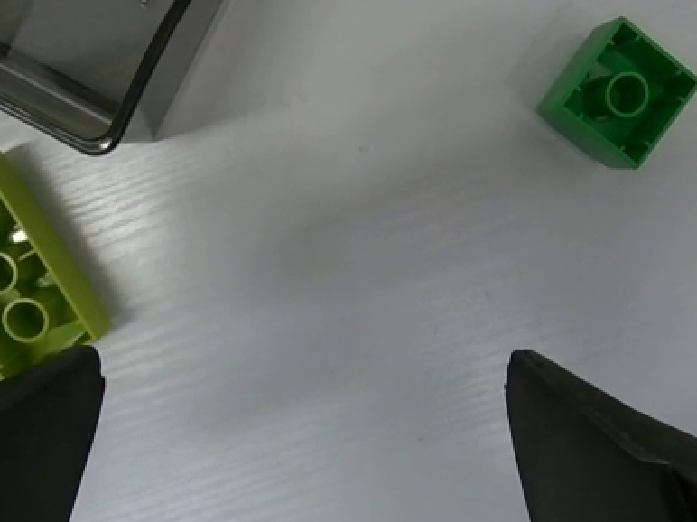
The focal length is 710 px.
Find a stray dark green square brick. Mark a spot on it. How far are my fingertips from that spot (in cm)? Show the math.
Where the fingertips would meet: pixel (300, 367), depth: about 14.9 cm
Stray dark green square brick: pixel (623, 91), depth: about 21.2 cm
Ahead = object depth - fingertip depth = 21.2 - 14.9 = 6.3 cm
Right of the fingertips: about 9.5 cm
Down from the fingertips: about -7.5 cm
Total distance = sqrt(ahead^2 + right^2 + down^2) = sqrt(6.3^2 + 9.5^2 + (-7.5)^2) = 13.6 cm
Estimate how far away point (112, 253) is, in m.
0.224
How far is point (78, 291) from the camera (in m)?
0.213
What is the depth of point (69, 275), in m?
0.212
